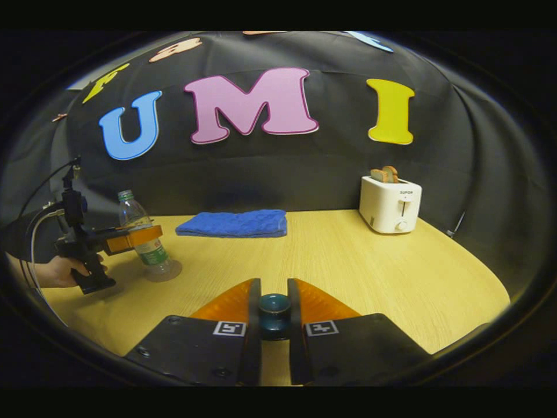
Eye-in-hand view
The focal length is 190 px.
1. How far from the camera would you say the blue towel @ (231,224) is?
Maybe 0.549 m.
2. Distance of the lid @ (274,313) from the lens?
About 0.092 m from the camera.
3. Tell me how far into the scene the bench @ (342,261) sits, measured from the camera.
It's 0.363 m away.
4. Find the distance between pixel (376,129) and the blue towel @ (231,224).
~0.561 m
5. Can you tell how far pixel (164,269) is from the camera?
About 0.319 m from the camera.
6. What's the camera depth reading for pixel (413,230)?
0.452 m or so.
7. What depth does the camera see pixel (205,132) at?
0.486 m or so.
8. I need to know if pixel (134,146) is closer than 1 m to the camera.
Yes.
